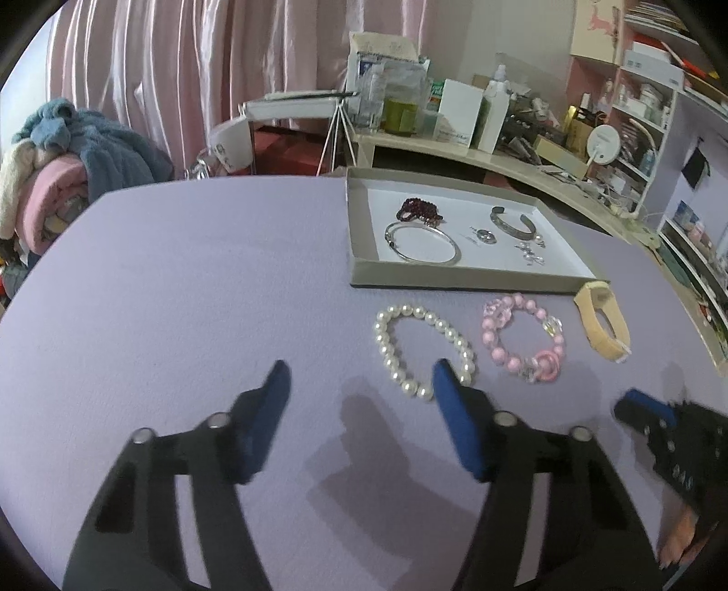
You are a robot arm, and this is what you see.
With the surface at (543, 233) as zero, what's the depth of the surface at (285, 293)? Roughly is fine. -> -13 centimetres
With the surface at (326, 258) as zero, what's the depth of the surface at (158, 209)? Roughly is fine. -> 4 centimetres
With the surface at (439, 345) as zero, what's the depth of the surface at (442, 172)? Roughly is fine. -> 51 centimetres
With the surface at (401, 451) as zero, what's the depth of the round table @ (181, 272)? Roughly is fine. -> 7 centimetres
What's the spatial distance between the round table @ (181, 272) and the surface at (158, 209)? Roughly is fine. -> 16 centimetres
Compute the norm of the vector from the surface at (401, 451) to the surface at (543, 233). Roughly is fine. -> 35 centimetres
